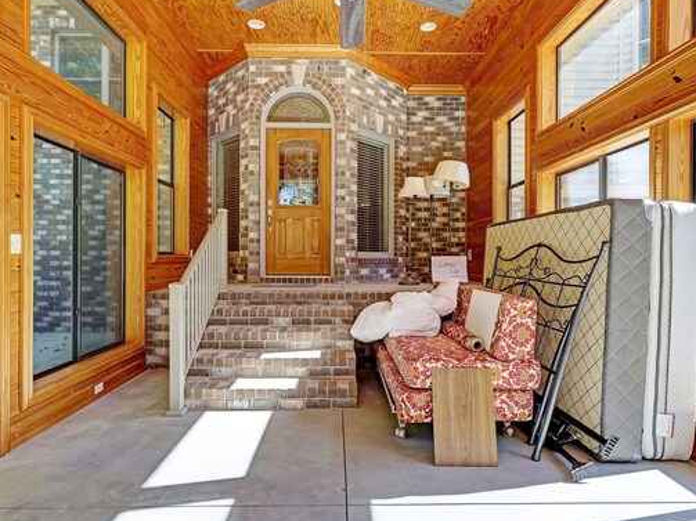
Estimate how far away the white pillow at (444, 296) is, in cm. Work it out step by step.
Edge pixels: (445, 280), (445, 316)
Physical span ≈ 32.0 cm
Apparent span = 316 − 280 = 36 px
Focal length ≈ 410 px
Distance from the camera = focal length × physical span / apparent span = 410 × 32.0 / 36 = 364.4 cm
